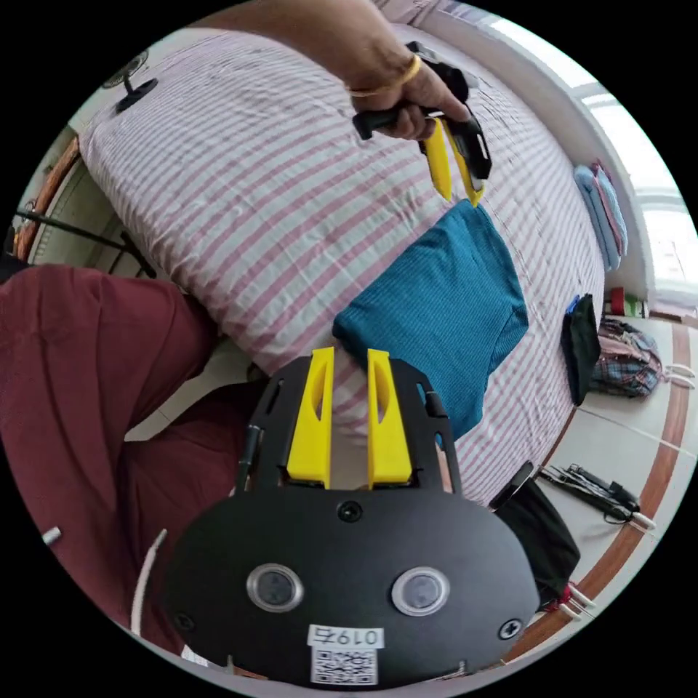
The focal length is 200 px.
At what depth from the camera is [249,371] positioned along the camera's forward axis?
72.7cm

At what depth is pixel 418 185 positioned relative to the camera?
0.24 metres

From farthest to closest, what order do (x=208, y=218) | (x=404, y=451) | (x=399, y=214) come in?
(x=399, y=214)
(x=208, y=218)
(x=404, y=451)

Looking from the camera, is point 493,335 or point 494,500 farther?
point 494,500

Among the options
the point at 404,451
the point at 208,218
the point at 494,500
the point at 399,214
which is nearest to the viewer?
the point at 404,451

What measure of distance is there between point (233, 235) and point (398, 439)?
27.2cm

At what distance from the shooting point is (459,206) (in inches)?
9.39

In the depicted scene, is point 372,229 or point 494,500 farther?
point 494,500

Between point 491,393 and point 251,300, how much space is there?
42.0 cm

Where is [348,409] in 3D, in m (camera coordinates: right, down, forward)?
(-0.004, 0.071, 0.262)

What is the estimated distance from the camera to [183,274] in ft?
0.67

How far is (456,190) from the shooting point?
0.26 metres

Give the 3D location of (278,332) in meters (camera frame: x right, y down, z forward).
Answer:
(-0.085, -0.026, 0.228)

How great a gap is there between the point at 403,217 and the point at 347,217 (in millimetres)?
80

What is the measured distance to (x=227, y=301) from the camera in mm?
214

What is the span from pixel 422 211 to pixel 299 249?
0.19 m

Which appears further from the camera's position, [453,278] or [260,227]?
[453,278]

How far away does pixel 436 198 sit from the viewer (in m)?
0.25

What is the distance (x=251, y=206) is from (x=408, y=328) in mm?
250

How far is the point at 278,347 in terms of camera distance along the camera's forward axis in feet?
0.76

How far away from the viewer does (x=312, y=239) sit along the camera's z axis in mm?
224

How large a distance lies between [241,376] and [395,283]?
76.5 cm

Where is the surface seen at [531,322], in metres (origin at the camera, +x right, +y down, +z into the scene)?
(0.393, -0.071, 0.341)
